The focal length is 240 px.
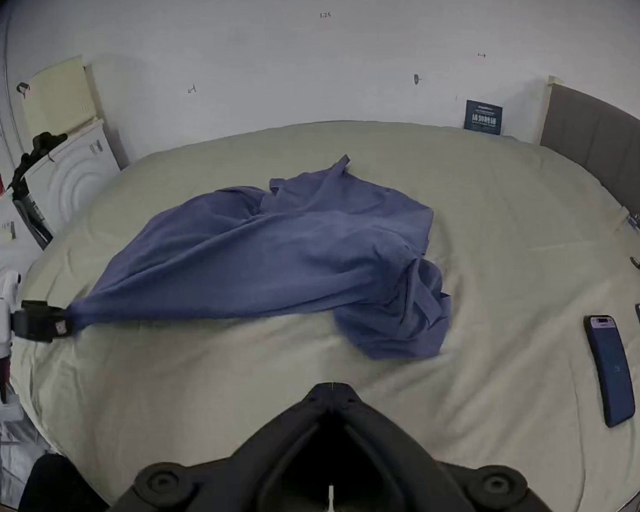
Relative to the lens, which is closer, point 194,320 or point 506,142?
point 194,320

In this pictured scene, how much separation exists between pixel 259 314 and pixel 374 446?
20.5cm

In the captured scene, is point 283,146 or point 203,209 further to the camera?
point 283,146

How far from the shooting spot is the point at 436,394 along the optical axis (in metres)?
0.166

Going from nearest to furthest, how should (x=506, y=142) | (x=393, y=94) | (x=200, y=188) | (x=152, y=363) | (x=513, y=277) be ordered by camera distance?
1. (x=152, y=363)
2. (x=513, y=277)
3. (x=200, y=188)
4. (x=506, y=142)
5. (x=393, y=94)

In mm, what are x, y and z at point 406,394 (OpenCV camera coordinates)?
(71, 115, 171)

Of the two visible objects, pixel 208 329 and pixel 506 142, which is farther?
pixel 506 142

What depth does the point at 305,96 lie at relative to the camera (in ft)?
2.868

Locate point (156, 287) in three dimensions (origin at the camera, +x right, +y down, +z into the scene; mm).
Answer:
(-222, 37, 280)

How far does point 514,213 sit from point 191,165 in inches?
33.51

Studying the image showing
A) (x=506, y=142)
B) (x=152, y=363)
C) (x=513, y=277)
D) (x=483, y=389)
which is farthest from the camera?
(x=506, y=142)

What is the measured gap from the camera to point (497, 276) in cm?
24.1

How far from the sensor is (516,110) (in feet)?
2.282

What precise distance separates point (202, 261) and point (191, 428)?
205 millimetres

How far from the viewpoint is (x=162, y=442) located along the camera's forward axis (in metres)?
0.150

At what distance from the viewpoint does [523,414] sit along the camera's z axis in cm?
13.0

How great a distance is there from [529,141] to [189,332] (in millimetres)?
1373

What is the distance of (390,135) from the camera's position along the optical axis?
653 mm

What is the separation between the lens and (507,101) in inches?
26.99

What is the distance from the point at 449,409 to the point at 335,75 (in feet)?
3.504

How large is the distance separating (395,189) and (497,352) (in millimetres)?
303

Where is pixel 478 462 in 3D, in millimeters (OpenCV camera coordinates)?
(124, 161, 114)

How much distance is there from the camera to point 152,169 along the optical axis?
2.577ft
